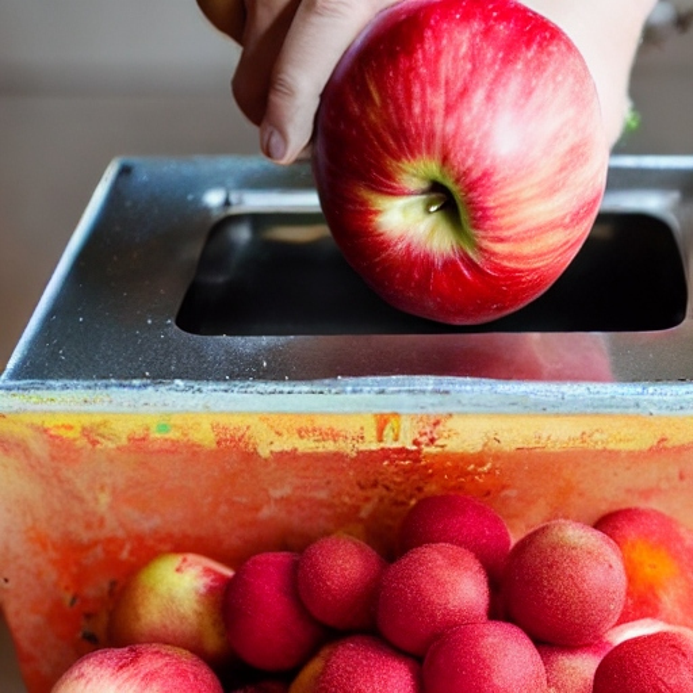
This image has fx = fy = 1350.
I want to know how far the apple located at (175, 607) is from the camera. In inches, please. -> Close to 18.7 inches.
What's the depth of the spot at pixel (483, 50) in this frame in inches? -> About 17.0 inches.
Need depth of the red fruit located at (565, 584) from the camera. In inches, please. -> Approximately 16.7 inches.
